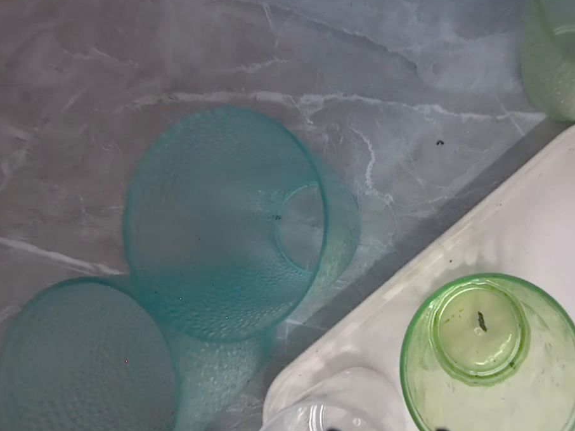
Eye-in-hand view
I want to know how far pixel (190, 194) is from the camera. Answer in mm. 175
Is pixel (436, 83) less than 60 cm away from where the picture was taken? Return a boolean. true
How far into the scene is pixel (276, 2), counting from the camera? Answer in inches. 11.3
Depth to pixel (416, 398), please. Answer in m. 0.174
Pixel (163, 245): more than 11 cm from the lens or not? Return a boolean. true
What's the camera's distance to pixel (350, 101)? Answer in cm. 26.5
